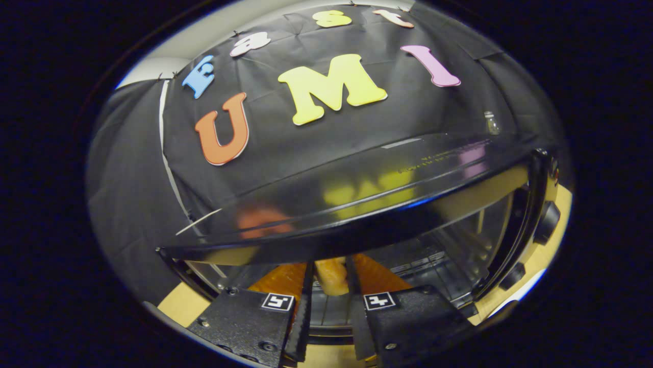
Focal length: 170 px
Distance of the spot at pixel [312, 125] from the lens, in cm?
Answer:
Maybe 52.5 cm.
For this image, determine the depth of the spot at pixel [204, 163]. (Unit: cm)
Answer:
Close to 58.9 cm.
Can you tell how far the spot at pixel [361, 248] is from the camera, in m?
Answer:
It's about 0.072 m away.
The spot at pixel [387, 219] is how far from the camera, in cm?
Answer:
Around 6.3 cm.
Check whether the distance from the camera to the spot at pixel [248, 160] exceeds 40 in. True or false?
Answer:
False
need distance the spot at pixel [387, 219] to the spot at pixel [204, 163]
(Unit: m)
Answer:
Around 0.805 m, point to point.
